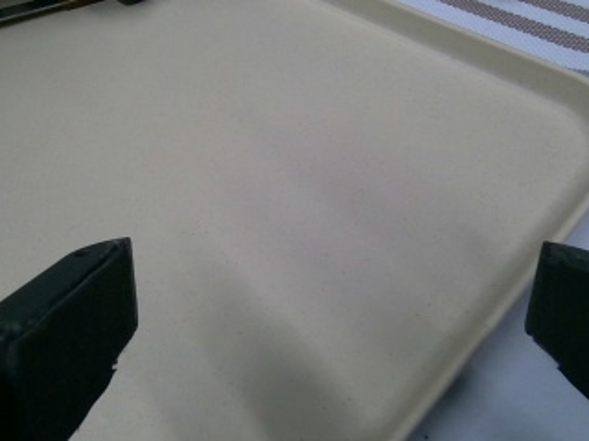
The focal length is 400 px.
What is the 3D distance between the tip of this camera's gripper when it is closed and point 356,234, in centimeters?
3.6

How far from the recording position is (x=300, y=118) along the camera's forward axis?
178 millimetres

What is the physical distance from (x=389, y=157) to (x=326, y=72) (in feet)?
0.19

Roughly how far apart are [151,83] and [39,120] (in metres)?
0.06

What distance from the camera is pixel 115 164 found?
178mm

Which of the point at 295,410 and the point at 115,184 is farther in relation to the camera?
the point at 115,184

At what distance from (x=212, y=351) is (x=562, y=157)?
0.14 meters

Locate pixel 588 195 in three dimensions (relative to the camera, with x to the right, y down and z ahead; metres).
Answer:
(0.096, -0.008, 0.131)

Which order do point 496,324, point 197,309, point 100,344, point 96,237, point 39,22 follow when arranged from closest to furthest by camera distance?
point 100,344
point 496,324
point 197,309
point 96,237
point 39,22

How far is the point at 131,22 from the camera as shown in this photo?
9.37 inches

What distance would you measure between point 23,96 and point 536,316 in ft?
0.83

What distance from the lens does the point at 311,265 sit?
5.55 inches

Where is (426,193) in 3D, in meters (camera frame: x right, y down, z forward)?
(0.049, -0.010, 0.150)

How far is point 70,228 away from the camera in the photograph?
0.16 meters

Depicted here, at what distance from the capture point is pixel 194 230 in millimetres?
155

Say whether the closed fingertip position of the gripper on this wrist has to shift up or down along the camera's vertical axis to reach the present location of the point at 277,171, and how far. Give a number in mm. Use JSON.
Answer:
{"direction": "up", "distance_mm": 26}

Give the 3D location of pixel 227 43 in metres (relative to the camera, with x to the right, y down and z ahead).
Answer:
(-0.036, -0.096, 0.214)

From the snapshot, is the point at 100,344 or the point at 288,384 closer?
the point at 100,344

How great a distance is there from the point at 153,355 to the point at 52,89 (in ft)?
0.54

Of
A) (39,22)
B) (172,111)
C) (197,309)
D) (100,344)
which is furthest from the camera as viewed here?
(39,22)

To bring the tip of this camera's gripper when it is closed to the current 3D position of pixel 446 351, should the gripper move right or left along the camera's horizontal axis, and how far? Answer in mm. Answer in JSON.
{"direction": "right", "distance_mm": 38}

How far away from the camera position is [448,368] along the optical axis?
4.41 inches

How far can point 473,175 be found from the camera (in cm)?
15.1

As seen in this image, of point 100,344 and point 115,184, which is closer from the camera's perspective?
point 100,344

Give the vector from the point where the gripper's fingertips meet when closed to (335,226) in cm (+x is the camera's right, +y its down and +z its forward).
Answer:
(0.8, -0.4, 3.5)

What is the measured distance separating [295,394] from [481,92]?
143mm

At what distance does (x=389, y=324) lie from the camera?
12.7 centimetres
